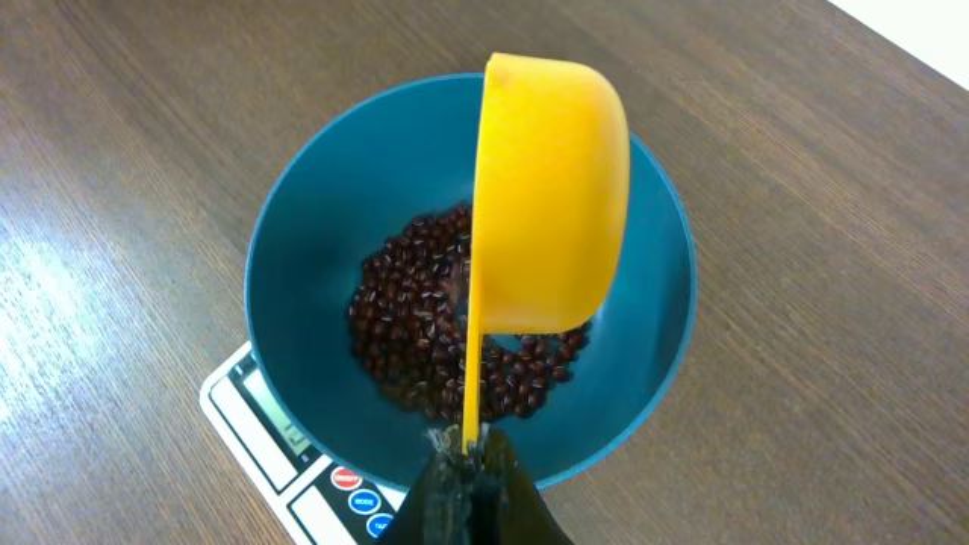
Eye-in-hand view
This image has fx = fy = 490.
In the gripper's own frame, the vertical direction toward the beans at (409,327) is down.
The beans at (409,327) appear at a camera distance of 23 cm.
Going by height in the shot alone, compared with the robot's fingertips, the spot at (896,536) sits lower.
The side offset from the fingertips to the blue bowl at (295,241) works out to 8 cm to the left.
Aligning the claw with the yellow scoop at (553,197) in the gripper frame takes 1 cm to the right and 4 cm up.
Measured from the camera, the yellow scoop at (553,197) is 10 cm away.
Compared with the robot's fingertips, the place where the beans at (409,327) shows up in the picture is higher.
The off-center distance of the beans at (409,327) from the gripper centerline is 3 cm to the left.
